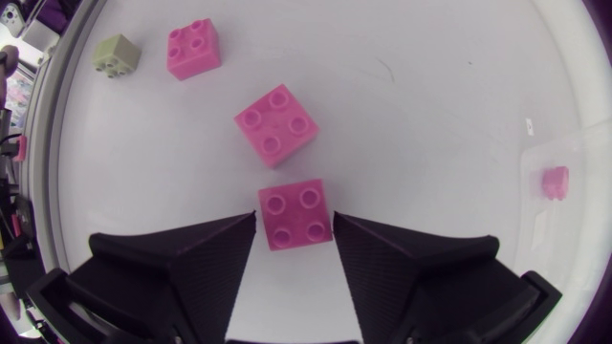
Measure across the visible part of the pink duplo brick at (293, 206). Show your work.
Actual size ≈ 3.6 cm
Opposite edges: (289, 185), (301, 246)
Apparent size = sqrt((301 - 289)^2 + (246 - 185)^2) = 62 px
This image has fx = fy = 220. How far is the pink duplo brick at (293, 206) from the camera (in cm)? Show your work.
Depth = focal length * actual size / apparent size = 220 * 3.6 / 62 = 12.8 cm
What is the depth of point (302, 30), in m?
0.158
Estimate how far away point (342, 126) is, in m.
0.154
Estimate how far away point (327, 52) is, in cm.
15.7
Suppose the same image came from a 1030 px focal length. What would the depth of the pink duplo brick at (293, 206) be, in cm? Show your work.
Depth = focal length * actual size / apparent size = 1030 * 3.6 / 62 = 59.8 cm
